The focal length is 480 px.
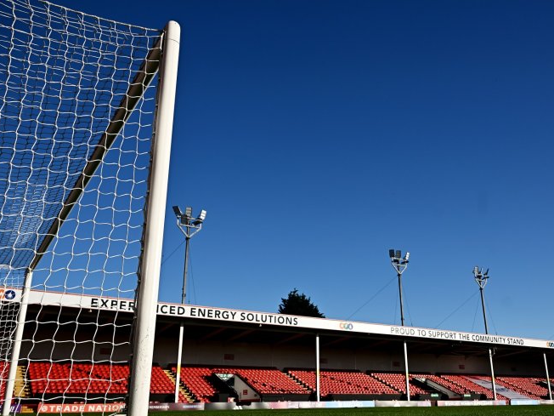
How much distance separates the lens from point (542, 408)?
615 inches

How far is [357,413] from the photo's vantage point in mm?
14368

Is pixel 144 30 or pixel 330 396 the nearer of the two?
pixel 144 30

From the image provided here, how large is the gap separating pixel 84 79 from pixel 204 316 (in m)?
14.4

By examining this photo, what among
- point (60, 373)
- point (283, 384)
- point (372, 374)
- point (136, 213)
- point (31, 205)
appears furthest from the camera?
point (372, 374)

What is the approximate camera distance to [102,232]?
4.43 meters

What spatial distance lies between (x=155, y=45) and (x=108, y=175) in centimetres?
142

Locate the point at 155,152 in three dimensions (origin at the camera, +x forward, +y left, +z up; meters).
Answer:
(3.45, 0.85, 0.39)

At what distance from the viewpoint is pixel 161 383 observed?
1874cm

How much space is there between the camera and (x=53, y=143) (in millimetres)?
5439

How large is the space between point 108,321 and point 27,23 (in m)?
16.9

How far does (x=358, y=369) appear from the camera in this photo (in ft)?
86.6

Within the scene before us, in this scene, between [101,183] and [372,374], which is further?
[372,374]

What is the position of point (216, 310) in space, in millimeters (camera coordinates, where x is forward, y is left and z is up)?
(18632, 2320, -3924)

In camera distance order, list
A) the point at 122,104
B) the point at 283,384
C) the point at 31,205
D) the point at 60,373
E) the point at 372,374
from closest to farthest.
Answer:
the point at 122,104 → the point at 31,205 → the point at 60,373 → the point at 283,384 → the point at 372,374

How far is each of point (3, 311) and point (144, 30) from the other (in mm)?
9367

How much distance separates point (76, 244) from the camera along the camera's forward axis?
179 inches

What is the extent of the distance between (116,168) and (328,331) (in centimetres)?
1849

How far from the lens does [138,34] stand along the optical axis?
424cm

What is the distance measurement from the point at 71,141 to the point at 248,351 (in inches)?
789

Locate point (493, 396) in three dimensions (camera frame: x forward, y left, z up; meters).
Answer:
(25.61, -11.82, -10.32)

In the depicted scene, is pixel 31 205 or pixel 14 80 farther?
pixel 31 205

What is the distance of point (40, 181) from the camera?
19.7 ft
